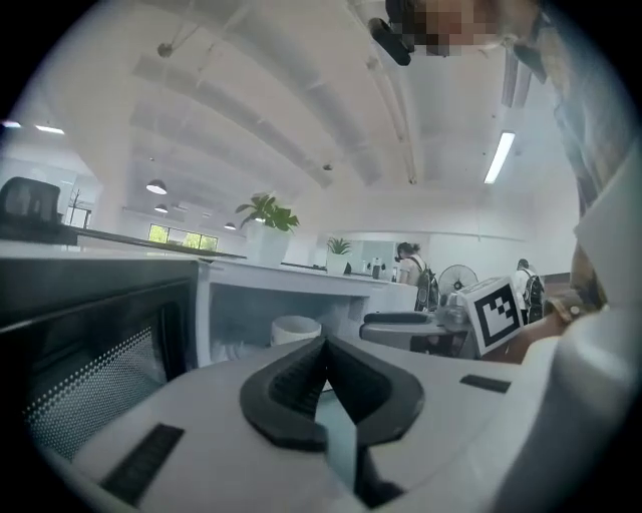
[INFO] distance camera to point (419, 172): 2.81 m
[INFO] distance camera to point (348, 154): 2.93 m
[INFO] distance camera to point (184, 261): 0.12 m
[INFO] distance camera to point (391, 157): 2.71 m
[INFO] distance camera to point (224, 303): 0.39 m
